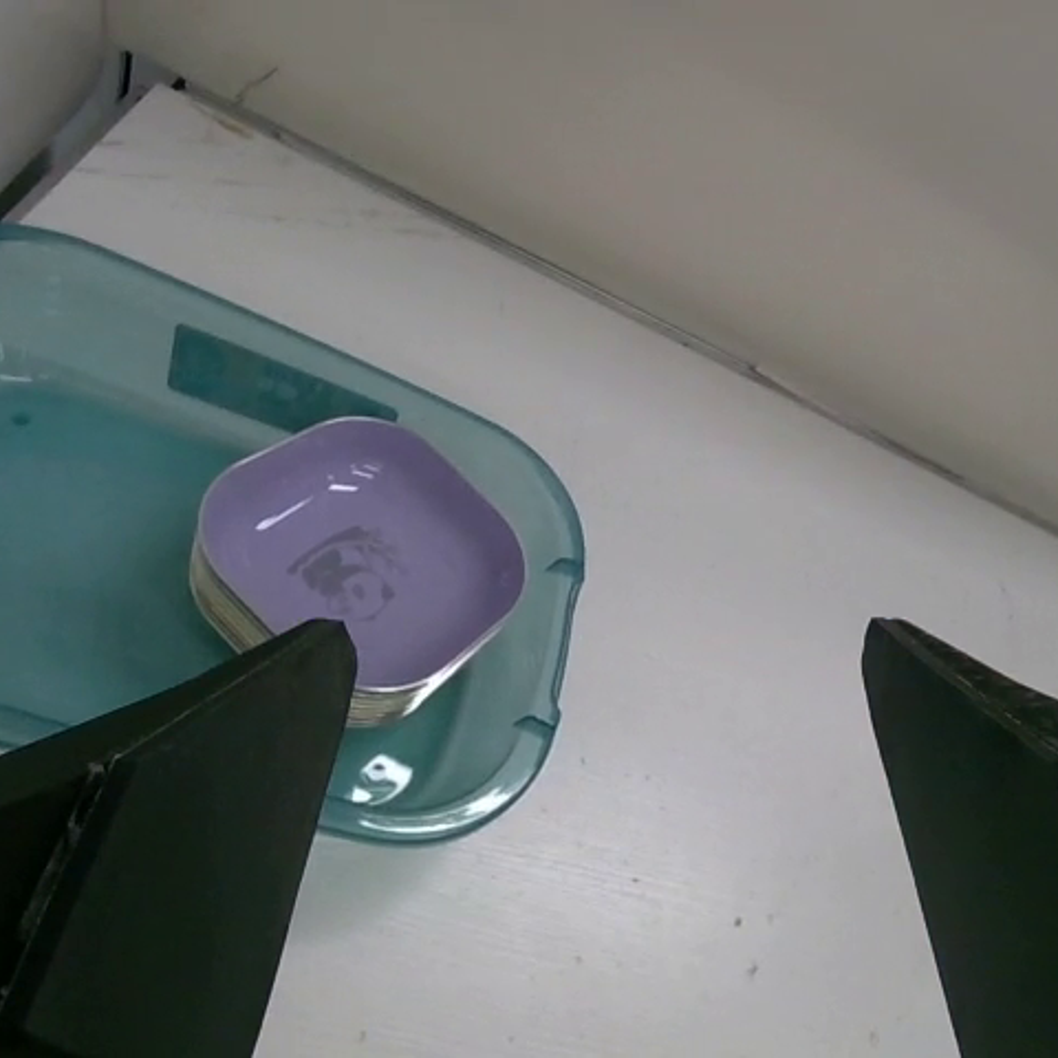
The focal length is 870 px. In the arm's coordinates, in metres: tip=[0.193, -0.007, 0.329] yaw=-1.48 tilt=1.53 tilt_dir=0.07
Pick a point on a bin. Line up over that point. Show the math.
Bin: pixel (552, 569)
Where the gripper would land: (279, 964)
Offset right in the image: about 0.089 m
Offset up in the image: about 0.197 m
Image right, in the arm's axes = (cos(yaw), sin(yaw)) = (cos(-1.48), sin(-1.48)) = (0.091, -0.996)
Image up, in the arm's axes = (-sin(yaw), cos(yaw)) = (0.996, 0.091)
Move = offset right * image right + offset up * image up = 0.089 * (0.091, -0.996) + 0.197 * (0.996, 0.091) = (0.204, -0.071) m
Target = tip + move = (0.193, -0.007) + (0.204, -0.071) = (0.397, -0.078) m
Distance to move = sqrt(0.204^2 + (-0.071)^2) = 0.216 m
Lined up already (within 0.02 m)? 0.216 >= 0.02, so no
